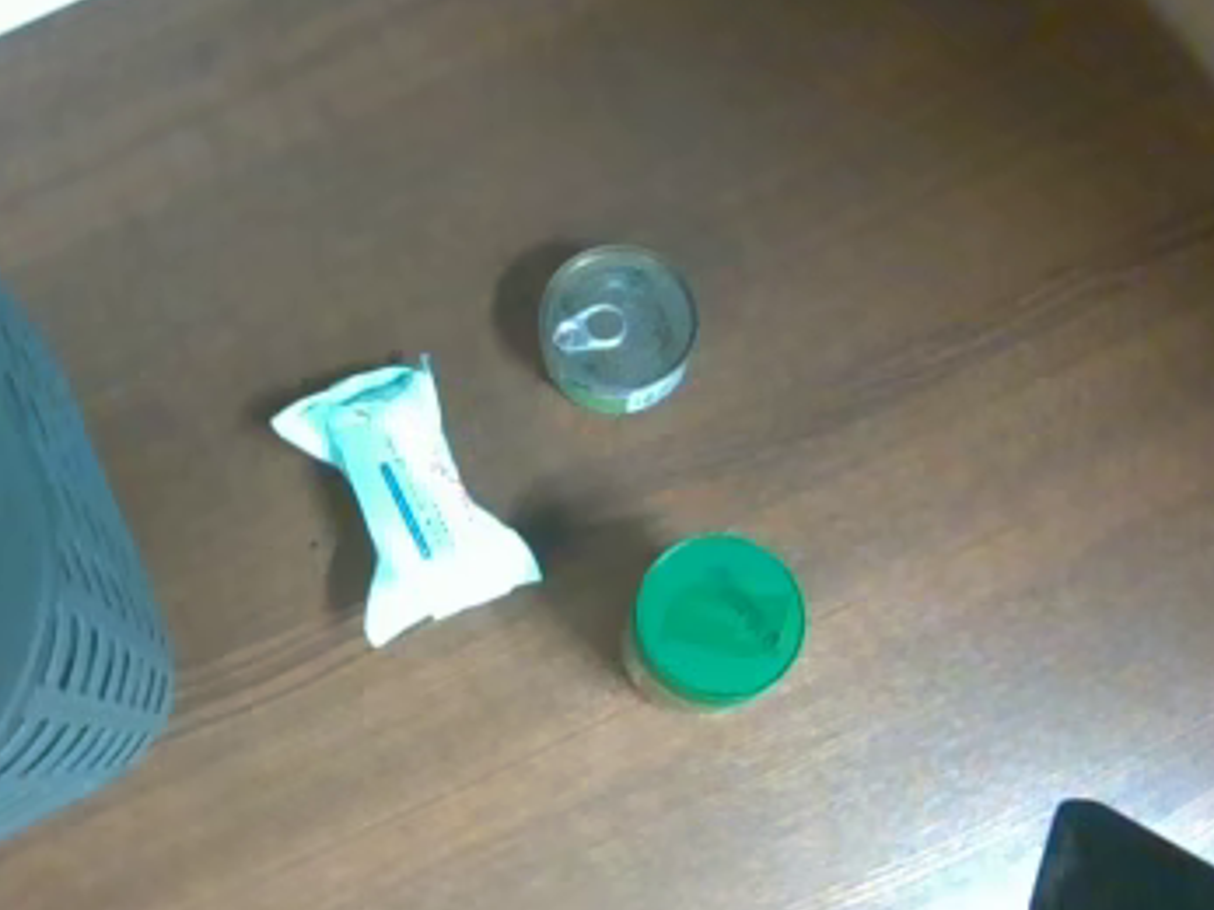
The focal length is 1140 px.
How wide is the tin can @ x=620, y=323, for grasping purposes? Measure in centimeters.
I'd estimate 7.1 cm.
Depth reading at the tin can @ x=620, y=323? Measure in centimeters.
The depth is 54.0 cm.
